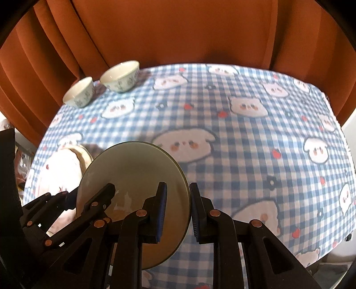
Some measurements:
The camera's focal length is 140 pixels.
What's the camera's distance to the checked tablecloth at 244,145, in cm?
That's 23.9 cm.
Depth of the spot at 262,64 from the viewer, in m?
Looks like 0.339 m.
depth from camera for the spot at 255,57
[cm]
The depth is 32.4 cm.
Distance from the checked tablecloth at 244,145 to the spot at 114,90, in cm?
I get 36.2 cm.
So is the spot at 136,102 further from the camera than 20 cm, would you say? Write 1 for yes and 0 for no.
1
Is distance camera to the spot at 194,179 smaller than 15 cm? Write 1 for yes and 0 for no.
0
